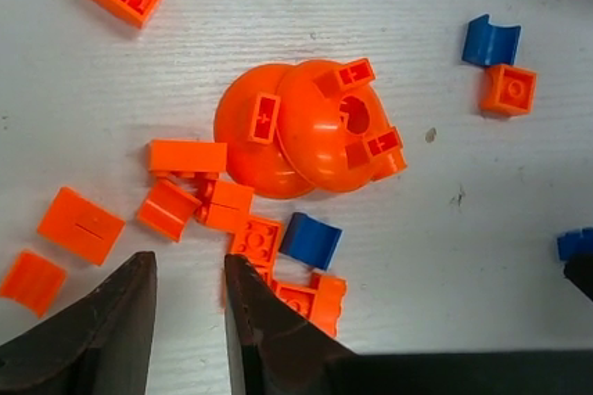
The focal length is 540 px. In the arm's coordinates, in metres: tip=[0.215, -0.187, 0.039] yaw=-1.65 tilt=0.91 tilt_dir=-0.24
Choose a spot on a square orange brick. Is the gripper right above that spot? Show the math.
Square orange brick: at (74, 222)
Going straight down, the gripper lands at: (178, 254)
Gap right in the image ≈ -0.034 m
Gap up in the image ≈ 0.011 m
Image right, in the arm's axes = (cos(yaw), sin(yaw)) = (cos(-1.65), sin(-1.65)) = (-0.079, -0.997)
Image up, in the arm's axes = (-sin(yaw), cos(yaw)) = (0.997, -0.079)
Move = gap right * image right + gap up * image up = -0.034 * (-0.079, -0.997) + 0.011 * (0.997, -0.079) = (0.014, 0.033) m
New position = tip + move = (0.215, -0.187) + (0.014, 0.033) = (0.229, -0.154) m
Length of the move = sqrt(0.014^2 + 0.033^2) = 0.036 m
Lined up (within 0.02 m)? 0.036 >= 0.02, so no
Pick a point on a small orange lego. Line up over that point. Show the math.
Small orange lego: at (35, 280)
Going straight down, the gripper lands at: (178, 254)
Gap right in the image ≈ -0.047 m
Gap up in the image ≈ -0.007 m
Image right, in the arm's axes = (cos(yaw), sin(yaw)) = (cos(-1.65), sin(-1.65)) = (-0.079, -0.997)
Image up, in the arm's axes = (-sin(yaw), cos(yaw)) = (0.997, -0.079)
Move = gap right * image right + gap up * image up = -0.047 * (-0.079, -0.997) + (-0.007) * (0.997, -0.079) = (-0.003, 0.047) m
New position = tip + move = (0.215, -0.187) + (-0.003, 0.047) = (0.212, -0.140) m
Length of the move = sqrt((-0.003)^2 + 0.047^2) = 0.047 m
Lined up before moving (within 0.02 m)? 0.047 >= 0.02, so no
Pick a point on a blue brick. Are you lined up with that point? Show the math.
Blue brick: at (308, 240)
Going straight down, the gripper lands at: (178, 254)
Gap right in the image ≈ 0.045 m
Gap up in the image ≈ 0.005 m
Image right, in the arm's axes = (cos(yaw), sin(yaw)) = (cos(-1.65), sin(-1.65)) = (-0.079, -0.997)
Image up, in the arm's axes = (-sin(yaw), cos(yaw)) = (0.997, -0.079)
Move = gap right * image right + gap up * image up = 0.045 * (-0.079, -0.997) + 0.005 * (0.997, -0.079) = (0.001, -0.045) m
New position = tip + move = (0.215, -0.187) + (0.001, -0.045) = (0.216, -0.232) m
Length of the move = sqrt(0.001^2 + (-0.045)^2) = 0.045 m
Lined up (within 0.02 m)? 0.045 >= 0.02, so no
